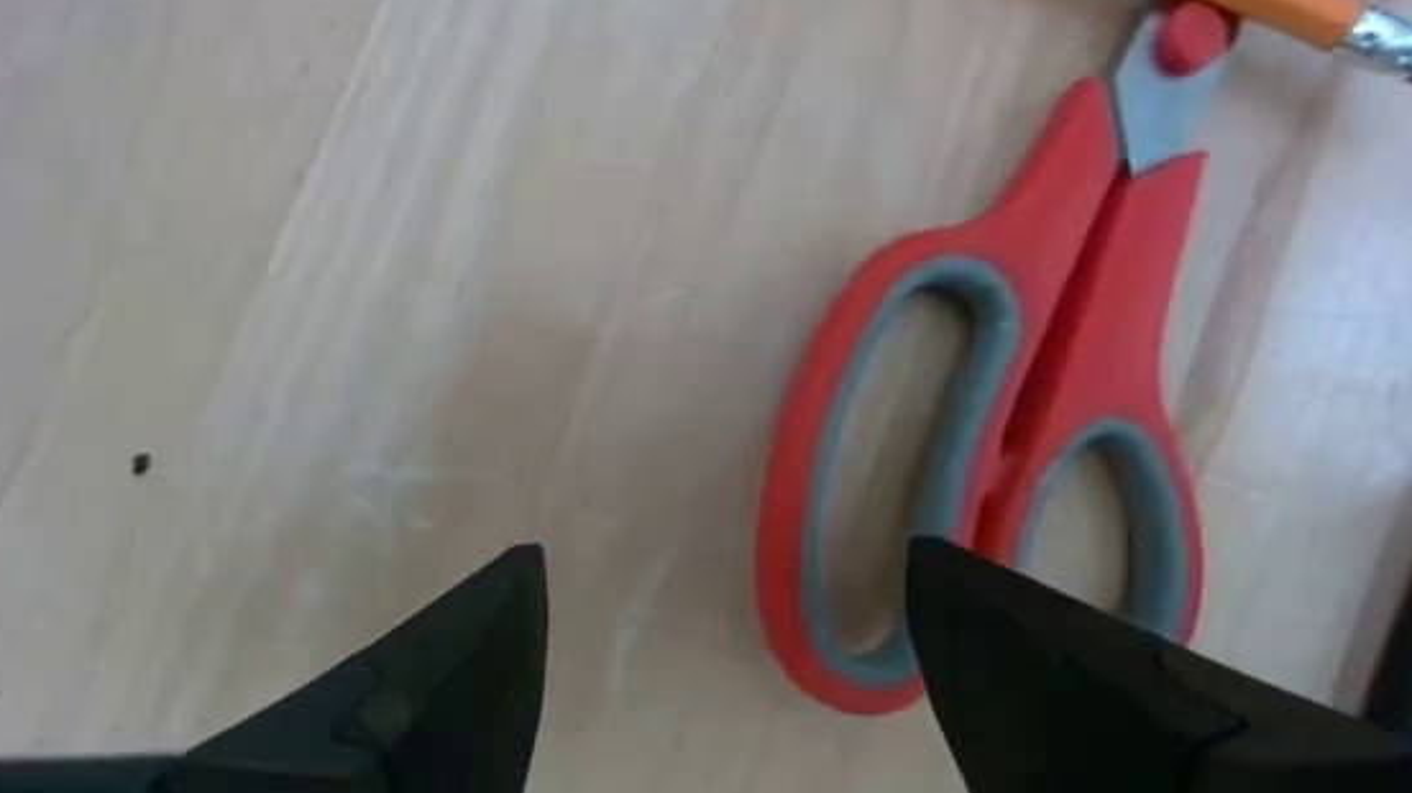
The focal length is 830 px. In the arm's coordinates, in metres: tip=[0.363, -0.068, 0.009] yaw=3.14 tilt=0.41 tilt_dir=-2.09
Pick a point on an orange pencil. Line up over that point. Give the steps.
Orange pencil: at (1395, 31)
Where the gripper would land: (689, 551)
Gap right in the picture ≈ 0.108 m
Gap up in the picture ≈ 0.079 m
Picture right, in the arm's axes = (cos(yaw), sin(yaw)) = (cos(3.14), sin(3.14)) = (-1.000, 0.002)
Picture up, in the arm's axes = (-sin(yaw), cos(yaw)) = (-0.002, -1.000)
Move = gap right · picture right + gap up · picture up = 0.108 · (-1.000, 0.002) + 0.079 · (-0.002, -1.000) = (-0.108, -0.079) m
New position = tip + move = (0.363, -0.068) + (-0.108, -0.079) = (0.255, -0.147) m
Distance to move = √((-0.108)² + (-0.079)²) = 0.134 m
Lined up before the move (within 0.02 m)? 0.134 ≥ 0.02, so no
